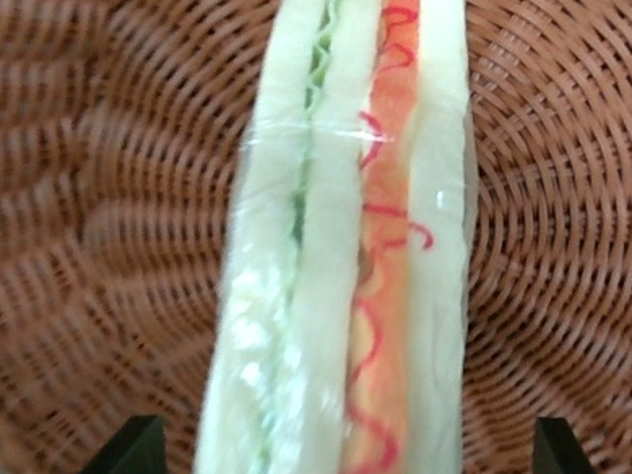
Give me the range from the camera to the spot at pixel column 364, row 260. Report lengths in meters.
Approximately 0.128 m
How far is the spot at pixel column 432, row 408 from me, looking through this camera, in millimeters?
Approximately 122 mm
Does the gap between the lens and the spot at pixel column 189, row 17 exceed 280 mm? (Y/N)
N
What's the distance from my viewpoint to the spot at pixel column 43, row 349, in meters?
Approximately 0.231 m
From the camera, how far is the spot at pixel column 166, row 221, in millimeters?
Approximately 229 mm
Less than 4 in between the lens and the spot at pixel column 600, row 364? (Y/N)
N
